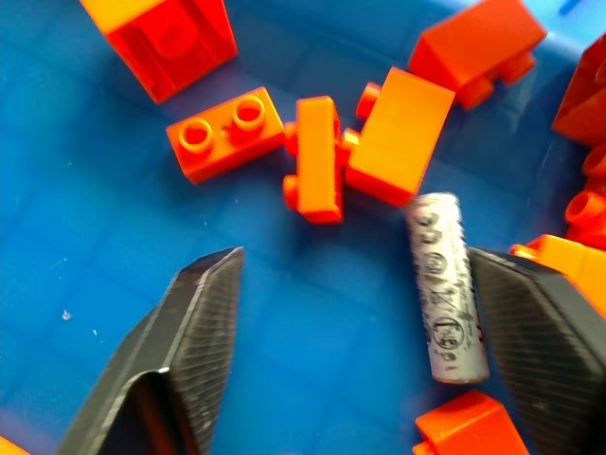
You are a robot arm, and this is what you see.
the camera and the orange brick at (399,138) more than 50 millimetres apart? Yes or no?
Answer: Yes
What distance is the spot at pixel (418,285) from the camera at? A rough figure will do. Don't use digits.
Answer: One hundred five millimetres
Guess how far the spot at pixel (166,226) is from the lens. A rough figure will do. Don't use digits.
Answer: One hundred fifteen millimetres
